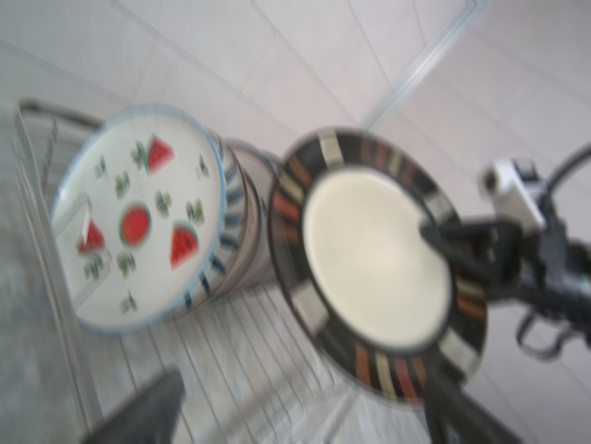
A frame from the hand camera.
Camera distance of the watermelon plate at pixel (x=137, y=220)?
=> Approx. 10.3 in
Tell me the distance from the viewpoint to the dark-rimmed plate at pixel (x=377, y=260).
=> Approx. 9.0 in
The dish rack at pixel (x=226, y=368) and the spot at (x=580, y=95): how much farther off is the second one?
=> Approx. 8.5 in
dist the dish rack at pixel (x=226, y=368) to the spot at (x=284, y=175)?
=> Approx. 10.5 in
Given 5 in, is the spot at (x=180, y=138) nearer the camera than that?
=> No
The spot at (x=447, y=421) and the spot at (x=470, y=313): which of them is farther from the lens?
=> The spot at (x=470, y=313)
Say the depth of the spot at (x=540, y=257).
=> Approx. 8.2 in
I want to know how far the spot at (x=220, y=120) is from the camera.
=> Approx. 22.9 in
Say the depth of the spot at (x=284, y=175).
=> Approx. 7.8 in
